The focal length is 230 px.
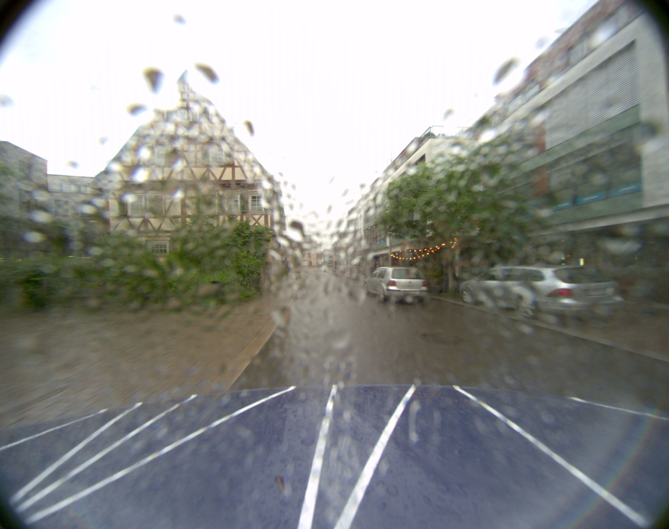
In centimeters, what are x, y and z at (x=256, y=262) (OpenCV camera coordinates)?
(-391, -21, 1159)

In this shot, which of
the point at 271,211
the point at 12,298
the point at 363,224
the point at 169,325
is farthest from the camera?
the point at 363,224

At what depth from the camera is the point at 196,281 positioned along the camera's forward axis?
32.6 ft

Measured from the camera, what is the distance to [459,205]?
8636 millimetres

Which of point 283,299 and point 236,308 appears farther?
point 283,299

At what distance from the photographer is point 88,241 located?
87.4 ft

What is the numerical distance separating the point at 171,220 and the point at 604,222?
21.2m

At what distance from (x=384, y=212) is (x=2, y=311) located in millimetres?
16364

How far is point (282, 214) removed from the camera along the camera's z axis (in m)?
21.9

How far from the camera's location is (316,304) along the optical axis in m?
9.97

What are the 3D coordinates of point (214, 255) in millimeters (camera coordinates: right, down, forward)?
(-6134, -567, 11904)

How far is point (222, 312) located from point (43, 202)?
1887 inches

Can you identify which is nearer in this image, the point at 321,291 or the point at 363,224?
the point at 321,291

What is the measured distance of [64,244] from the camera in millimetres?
22820

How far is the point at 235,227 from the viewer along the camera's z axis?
1370cm

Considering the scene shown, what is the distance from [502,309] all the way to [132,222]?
1935 centimetres

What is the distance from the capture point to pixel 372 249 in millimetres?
26916

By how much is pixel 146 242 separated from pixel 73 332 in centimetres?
704

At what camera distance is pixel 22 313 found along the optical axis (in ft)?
27.0

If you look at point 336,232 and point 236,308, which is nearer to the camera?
point 236,308

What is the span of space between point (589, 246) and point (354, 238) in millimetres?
29313

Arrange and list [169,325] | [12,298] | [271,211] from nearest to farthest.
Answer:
[169,325]
[12,298]
[271,211]

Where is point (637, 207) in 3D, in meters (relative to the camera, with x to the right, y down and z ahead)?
(10.27, -2.02, 8.00)
